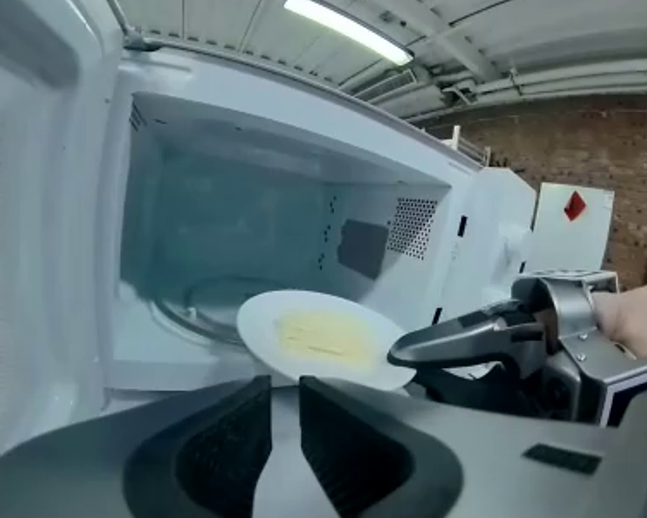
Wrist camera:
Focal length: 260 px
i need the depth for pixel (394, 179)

approximately 292 mm

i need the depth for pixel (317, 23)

approximately 2050 mm

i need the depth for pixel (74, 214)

approximately 85 mm

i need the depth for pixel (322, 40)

approximately 2342 mm

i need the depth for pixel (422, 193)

approximately 278 mm

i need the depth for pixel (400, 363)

approximately 173 mm

